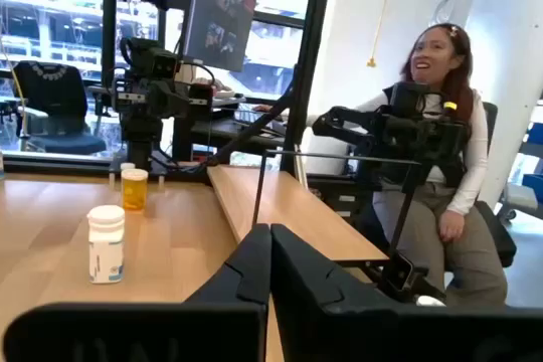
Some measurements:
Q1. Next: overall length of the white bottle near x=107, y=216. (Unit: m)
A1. Approx. 0.091 m

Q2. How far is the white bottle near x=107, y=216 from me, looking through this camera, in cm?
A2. Approx. 37.0 cm

